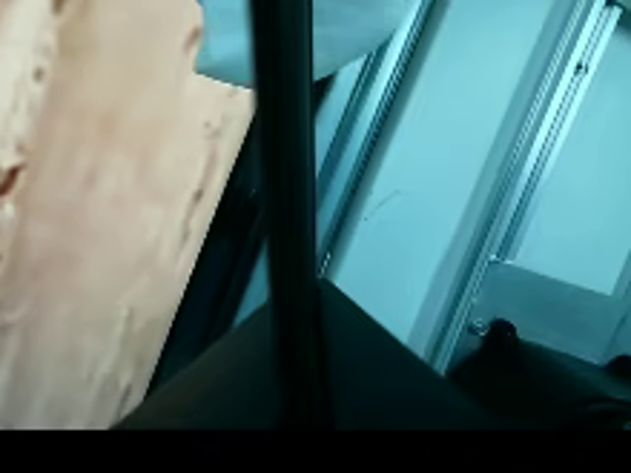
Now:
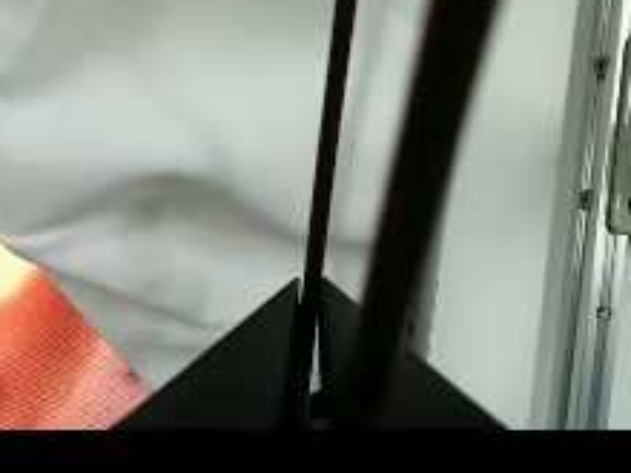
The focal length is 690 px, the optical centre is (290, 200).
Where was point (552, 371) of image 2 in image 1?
[521, 112]
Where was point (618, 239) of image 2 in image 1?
[610, 10]
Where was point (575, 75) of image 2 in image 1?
out of view
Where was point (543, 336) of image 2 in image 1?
[522, 82]
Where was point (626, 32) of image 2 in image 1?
out of view
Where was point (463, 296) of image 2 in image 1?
[463, 27]
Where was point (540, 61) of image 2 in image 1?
out of view
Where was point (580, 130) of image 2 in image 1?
out of view
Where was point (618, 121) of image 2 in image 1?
out of view
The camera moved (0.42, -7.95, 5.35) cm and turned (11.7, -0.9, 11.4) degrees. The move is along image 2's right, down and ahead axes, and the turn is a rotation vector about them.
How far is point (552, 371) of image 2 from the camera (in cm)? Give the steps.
Match in image 1: (521, 112)
Lens distortion: small
Without the rotation = (521, 112) rotated by (-11.7, 0.9, -11.4) degrees = (522, 208)
Shift in y = 208 - 371 = -163 px
Pixels from centre = 208 - 200 = 8 px
Depth = (focal length · move down - pixels from centre · move ahead) / shift = (690 · (-7.95) - 8 · 5.35) / (-163) = (-5485.5 - 42.8) / (-163) = -5528.3 / (-163) = 33.9 cm
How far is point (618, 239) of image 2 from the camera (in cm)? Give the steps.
Match in image 1: (610, 10)
Lens distortion: small
Without the rotation = (610, 10) rotated by (-11.7, 0.9, -11.4) degrees = (580, 96)
Shift in y = 96 - 239 = -143 px
Pixels from centre = 96 - 200 = -104 px
Depth = (focal length · move down - pixels from centre · move ahead) / shift = (690 · (-7.95) - (-104) · 5.35) / (-143) = (-5485.5 - (-556.4)) / (-143) = -4929.1 / (-143) = 34.5 cm
